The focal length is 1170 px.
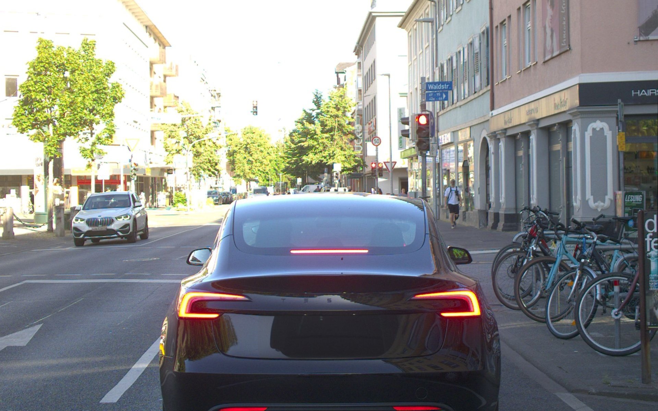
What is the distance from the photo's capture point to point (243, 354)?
18.9 ft

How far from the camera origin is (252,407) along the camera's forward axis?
224 inches

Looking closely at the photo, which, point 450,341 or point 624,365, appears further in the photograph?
point 624,365

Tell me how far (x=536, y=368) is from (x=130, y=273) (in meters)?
11.7

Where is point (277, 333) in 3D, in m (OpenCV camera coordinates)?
(-0.24, 0.64, 5.76)

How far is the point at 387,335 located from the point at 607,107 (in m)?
22.4

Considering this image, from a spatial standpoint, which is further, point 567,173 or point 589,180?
point 567,173

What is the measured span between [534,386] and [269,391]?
3694 millimetres

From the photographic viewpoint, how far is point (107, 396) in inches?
337

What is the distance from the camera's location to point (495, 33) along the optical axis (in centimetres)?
4197

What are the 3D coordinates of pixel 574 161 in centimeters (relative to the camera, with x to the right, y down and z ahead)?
(634, -101, 3007)

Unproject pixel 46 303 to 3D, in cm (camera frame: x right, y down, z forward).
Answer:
(-374, 136, 1570)

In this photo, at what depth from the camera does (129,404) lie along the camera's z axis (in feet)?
27.2

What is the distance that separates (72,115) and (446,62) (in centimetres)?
1773

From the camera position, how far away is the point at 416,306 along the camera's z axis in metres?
5.76

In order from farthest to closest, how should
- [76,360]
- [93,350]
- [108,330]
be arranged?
[108,330] > [93,350] > [76,360]

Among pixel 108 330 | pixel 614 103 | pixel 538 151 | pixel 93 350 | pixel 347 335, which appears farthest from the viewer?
pixel 538 151

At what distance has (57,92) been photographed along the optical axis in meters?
43.5

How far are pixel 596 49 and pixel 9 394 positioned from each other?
2105cm

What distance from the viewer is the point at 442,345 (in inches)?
227

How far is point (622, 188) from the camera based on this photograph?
1063 inches

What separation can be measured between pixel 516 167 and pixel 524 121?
244 centimetres

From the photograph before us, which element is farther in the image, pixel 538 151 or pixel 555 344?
pixel 538 151
